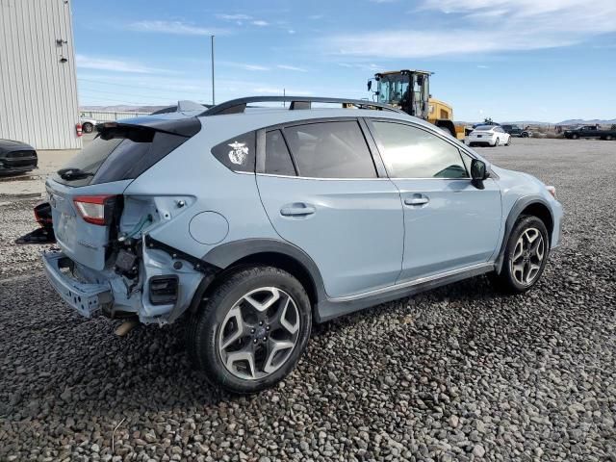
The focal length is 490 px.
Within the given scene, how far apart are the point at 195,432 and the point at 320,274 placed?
1.16m

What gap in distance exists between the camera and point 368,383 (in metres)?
3.11

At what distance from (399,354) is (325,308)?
69 cm

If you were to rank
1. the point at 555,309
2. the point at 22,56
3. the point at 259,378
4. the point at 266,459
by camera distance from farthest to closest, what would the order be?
the point at 22,56 > the point at 555,309 > the point at 259,378 > the point at 266,459

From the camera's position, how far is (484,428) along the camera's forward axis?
2.67 m

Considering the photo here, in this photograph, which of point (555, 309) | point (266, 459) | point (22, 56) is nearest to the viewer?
point (266, 459)

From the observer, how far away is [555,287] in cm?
477

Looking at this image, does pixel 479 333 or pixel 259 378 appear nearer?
pixel 259 378

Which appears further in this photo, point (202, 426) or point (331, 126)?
point (331, 126)

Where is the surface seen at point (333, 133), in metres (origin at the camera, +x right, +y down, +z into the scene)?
(0.18, -0.67, 3.39)

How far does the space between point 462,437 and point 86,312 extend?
84.7 inches

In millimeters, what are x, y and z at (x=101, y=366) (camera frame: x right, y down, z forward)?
(-1370, 898, 3279)

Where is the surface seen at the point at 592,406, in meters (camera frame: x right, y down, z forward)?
(1.65, 1.02, 2.86)

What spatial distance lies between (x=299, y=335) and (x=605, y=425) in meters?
1.77

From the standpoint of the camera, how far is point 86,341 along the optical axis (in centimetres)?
362

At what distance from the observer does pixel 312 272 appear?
3070 mm

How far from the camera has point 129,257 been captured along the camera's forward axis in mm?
2680

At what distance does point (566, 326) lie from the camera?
3.90 m

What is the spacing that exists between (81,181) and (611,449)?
3246 millimetres

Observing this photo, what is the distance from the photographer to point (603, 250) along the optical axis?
602cm

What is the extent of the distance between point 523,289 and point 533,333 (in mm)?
805

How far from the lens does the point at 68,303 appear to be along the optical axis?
2922 millimetres
